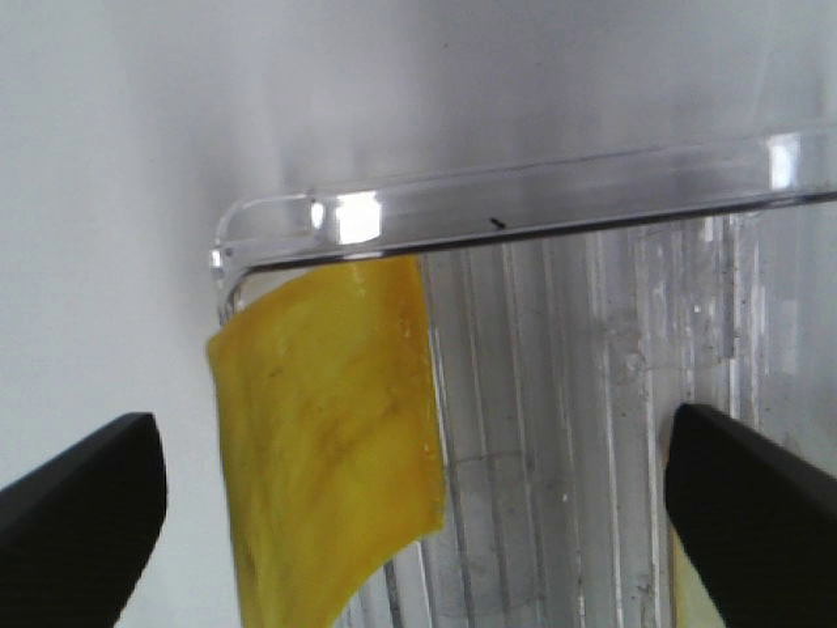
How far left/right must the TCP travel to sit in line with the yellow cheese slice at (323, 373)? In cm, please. That's 2.2 cm left.
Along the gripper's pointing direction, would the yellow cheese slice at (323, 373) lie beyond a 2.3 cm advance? Yep.
